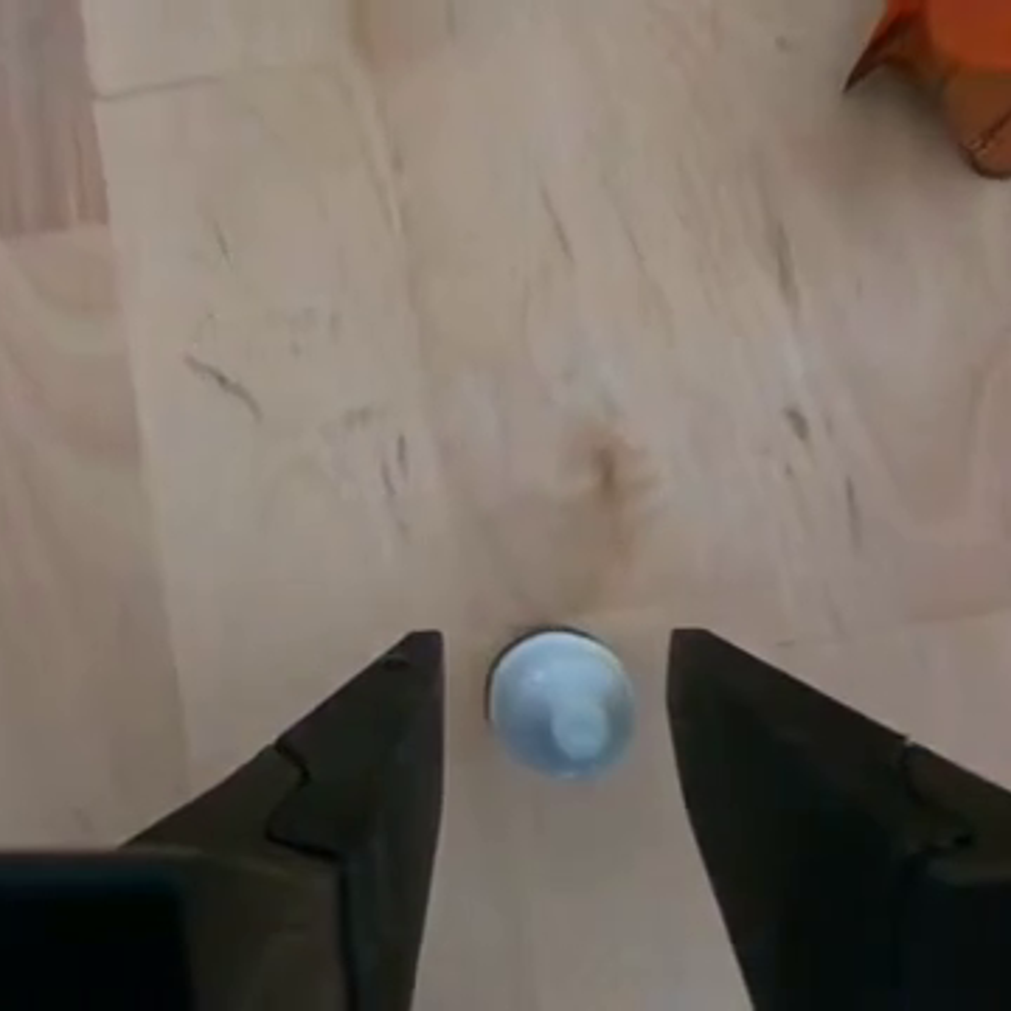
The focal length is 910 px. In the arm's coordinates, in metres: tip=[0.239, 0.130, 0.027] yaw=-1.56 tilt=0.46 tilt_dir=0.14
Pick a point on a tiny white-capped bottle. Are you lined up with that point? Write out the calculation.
Tiny white-capped bottle: at (557, 703)
Where the gripper would land: (555, 666)
Offset right in the image ≈ 0.000 m
Offset up in the image ≈ -0.004 m
Image right, in the arm's axes = (cos(yaw), sin(yaw)) = (cos(-1.56), sin(-1.56)) = (0.011, -1.000)
Image up, in the arm's axes = (-sin(yaw), cos(yaw)) = (1.000, 0.011)
Move = offset right × image right + offset up × image up = 0.000 × (0.011, -1.000) + (-0.004) × (1.000, 0.011) = (-0.004, 0.000) m
Goal = tip + move = (0.239, 0.130) + (-0.004, 0.000) = (0.235, 0.130) m
Distance to move = √((-0.004)² + 0.000²) = 0.004 m
Lined up (within 0.02 m)? 0.004 < 0.02, so yes
